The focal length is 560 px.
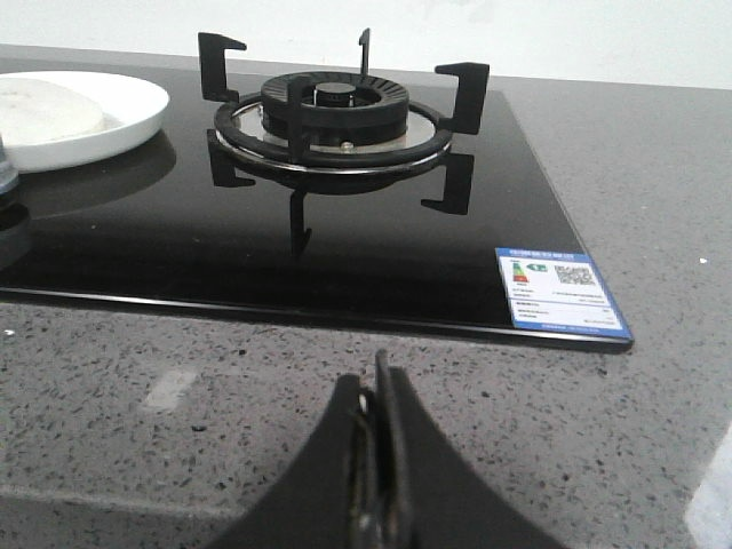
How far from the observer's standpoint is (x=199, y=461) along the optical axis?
0.173 m

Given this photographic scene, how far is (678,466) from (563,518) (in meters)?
0.048

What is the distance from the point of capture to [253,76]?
0.606m

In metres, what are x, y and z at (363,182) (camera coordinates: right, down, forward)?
(0.000, -0.050, 0.356)

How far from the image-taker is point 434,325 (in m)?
0.230

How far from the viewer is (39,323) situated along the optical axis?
226 mm

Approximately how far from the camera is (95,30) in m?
0.678

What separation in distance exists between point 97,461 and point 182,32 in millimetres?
616

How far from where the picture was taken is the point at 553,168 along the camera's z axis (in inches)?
16.17

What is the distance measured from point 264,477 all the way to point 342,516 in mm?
112

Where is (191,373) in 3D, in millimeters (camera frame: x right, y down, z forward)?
(-62, 41, 206)

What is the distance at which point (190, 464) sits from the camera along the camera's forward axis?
6.78 inches

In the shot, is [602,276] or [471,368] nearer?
[471,368]

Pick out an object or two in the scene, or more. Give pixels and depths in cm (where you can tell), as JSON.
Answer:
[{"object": "plate", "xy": [125, 120]}, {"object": "blue energy label", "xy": [561, 292], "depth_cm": 25.4}]

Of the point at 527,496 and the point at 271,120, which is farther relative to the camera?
the point at 271,120

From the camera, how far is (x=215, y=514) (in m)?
0.159

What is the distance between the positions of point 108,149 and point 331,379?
0.233m

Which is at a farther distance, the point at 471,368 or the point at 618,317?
the point at 618,317
